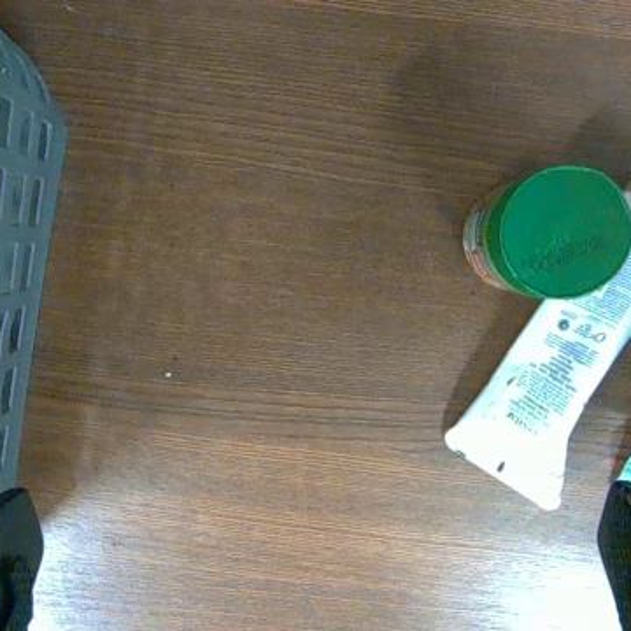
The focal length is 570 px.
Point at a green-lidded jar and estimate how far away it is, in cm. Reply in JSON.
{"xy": [551, 226], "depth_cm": 27.6}
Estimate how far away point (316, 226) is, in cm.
36.1
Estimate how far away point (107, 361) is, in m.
0.373
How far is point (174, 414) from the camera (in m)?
0.376
